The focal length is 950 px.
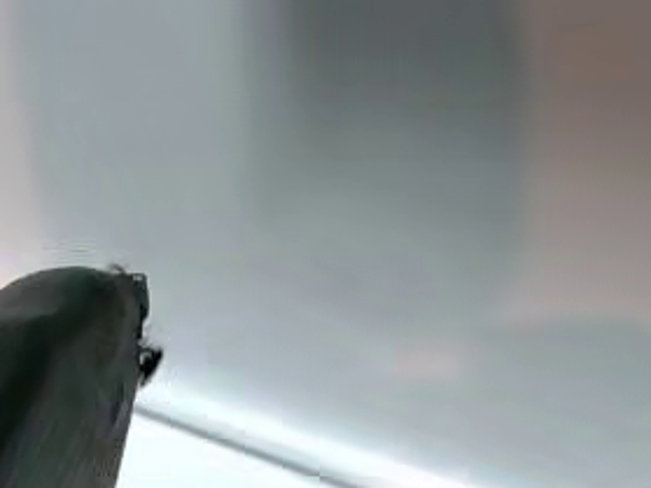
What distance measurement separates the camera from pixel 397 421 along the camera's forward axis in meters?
0.22

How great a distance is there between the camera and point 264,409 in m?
0.24

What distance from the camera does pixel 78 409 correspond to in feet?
0.27

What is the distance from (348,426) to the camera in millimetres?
231

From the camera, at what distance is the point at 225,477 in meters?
0.24

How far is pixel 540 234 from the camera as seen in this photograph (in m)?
0.18

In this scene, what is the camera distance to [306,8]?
19.4 centimetres

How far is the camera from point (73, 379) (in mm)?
82
